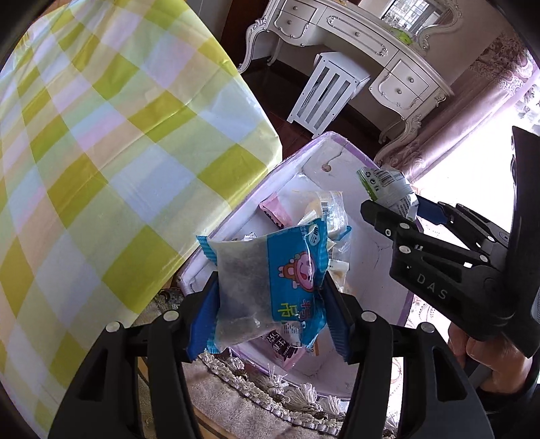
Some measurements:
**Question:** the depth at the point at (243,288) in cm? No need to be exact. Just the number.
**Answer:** 10

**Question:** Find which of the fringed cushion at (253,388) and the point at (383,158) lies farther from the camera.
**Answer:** point at (383,158)

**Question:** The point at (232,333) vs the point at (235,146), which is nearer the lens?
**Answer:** point at (232,333)

